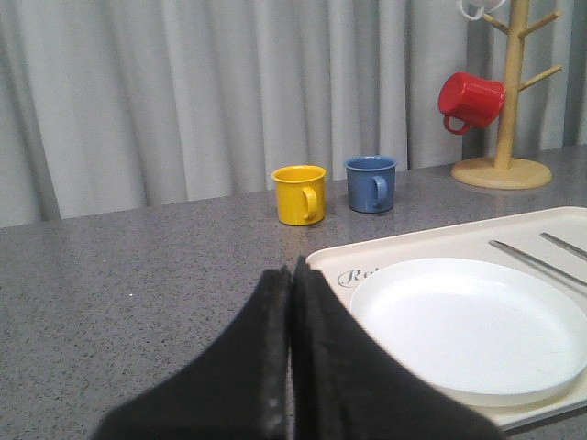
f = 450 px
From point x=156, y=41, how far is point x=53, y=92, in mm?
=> Approx. 168 mm
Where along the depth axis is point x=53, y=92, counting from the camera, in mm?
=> Approx. 669 mm
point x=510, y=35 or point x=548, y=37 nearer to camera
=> Point x=510, y=35
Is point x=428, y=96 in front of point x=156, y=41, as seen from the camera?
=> No
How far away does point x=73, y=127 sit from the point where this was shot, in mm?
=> Approx. 691 mm
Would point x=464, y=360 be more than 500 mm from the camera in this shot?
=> No
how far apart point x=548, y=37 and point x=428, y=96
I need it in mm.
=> Approx. 248 mm
